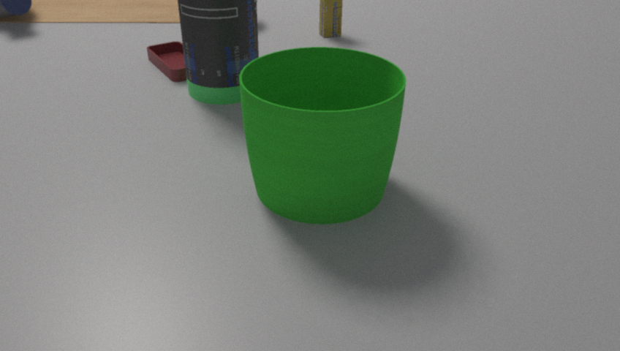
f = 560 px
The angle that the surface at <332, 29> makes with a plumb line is 0°.
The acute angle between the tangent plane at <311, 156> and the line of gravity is 3°.
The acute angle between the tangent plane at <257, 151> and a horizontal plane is 86°.
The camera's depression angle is 33°.
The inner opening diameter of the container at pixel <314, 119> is 95 mm.
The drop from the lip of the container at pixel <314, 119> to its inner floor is 72 mm.
